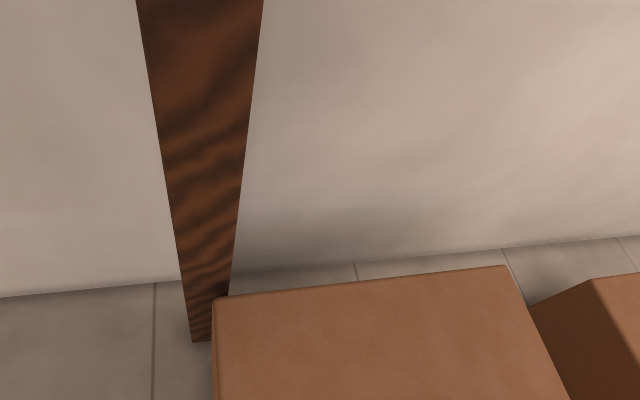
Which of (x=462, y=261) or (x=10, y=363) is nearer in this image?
(x=10, y=363)

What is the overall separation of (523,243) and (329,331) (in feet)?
2.698

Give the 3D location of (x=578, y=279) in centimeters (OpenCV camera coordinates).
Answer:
(73.3, 22.5, 107.2)

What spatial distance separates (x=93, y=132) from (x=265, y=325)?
293mm

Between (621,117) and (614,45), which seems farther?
(621,117)

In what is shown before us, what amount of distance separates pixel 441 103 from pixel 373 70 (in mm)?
121

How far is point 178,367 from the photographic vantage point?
71.9 cm

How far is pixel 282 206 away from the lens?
0.629m

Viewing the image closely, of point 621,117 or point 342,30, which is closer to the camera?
point 342,30

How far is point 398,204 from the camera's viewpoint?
0.707 m

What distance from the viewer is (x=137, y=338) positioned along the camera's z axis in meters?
0.728

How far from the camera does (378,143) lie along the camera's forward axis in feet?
1.747

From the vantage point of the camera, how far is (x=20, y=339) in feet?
2.240

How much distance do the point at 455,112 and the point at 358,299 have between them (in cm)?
28.2

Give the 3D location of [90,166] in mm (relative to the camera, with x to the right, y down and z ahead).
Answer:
(-278, -41, 458)

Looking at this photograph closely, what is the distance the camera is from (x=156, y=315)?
2.488ft

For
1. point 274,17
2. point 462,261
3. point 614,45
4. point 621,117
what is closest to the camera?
point 274,17

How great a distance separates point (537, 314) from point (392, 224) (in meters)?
0.468

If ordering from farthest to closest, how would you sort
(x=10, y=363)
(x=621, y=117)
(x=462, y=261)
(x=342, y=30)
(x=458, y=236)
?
1. (x=462, y=261)
2. (x=458, y=236)
3. (x=10, y=363)
4. (x=621, y=117)
5. (x=342, y=30)

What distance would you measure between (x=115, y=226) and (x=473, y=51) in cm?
55.1

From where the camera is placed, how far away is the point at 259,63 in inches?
14.93

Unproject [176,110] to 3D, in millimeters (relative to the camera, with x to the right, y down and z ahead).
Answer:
(-89, -56, 235)

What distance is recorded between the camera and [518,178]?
71.3cm
